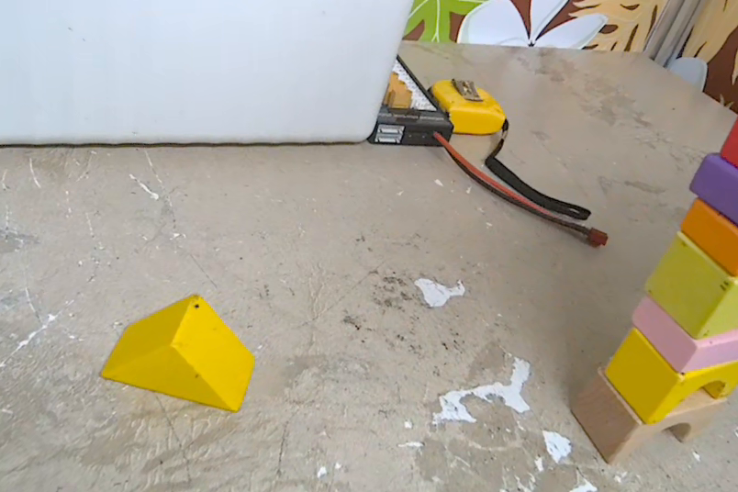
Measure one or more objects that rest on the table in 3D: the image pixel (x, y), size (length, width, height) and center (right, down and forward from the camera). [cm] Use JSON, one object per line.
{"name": "yellow triangular block", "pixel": [184, 350], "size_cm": [5.5, 2.6, 3.0], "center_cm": [-7.6, 4.0, 25.4]}

